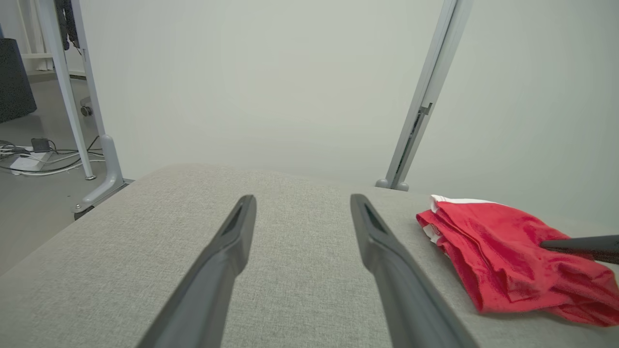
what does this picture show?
a robot gripper's view of a grey fabric-like surface with a folded red cloth on the right and pale panels behind it.
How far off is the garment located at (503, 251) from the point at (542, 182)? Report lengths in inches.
31in
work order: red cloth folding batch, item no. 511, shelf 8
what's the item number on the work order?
item no. 511
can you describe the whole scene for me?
two dark gripper fingers reach in from the bottom over a light grey textured surface. a folded red cloth with a bit of white sits on the right, with a dark pointed thing reaching onto it. pale panels with metal posts stand behind, and cables and a power strip lie on the floor at the left.
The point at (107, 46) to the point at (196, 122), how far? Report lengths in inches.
13in
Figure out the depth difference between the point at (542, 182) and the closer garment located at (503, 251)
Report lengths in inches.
21in
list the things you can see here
gripper fingers, a red and white folded cloth, a dark tool tip touching it, white panels, metal posts, and some cables on the floor.
